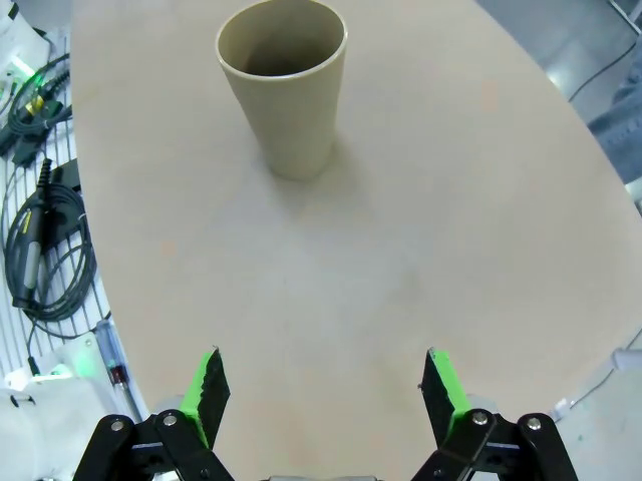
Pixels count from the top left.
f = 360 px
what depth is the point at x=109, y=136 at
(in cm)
The depth is 36.9cm.
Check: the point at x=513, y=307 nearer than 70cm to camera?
yes
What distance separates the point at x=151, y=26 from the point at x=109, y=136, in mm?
Straight line: 196mm.
